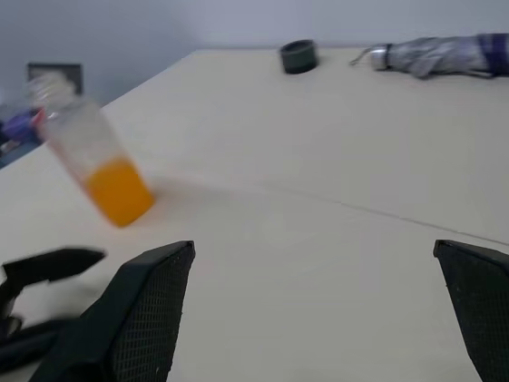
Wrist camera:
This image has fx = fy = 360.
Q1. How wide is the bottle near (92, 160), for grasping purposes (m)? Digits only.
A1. 0.062

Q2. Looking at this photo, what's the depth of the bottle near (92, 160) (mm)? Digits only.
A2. 360

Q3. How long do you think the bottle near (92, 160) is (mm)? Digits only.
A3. 167

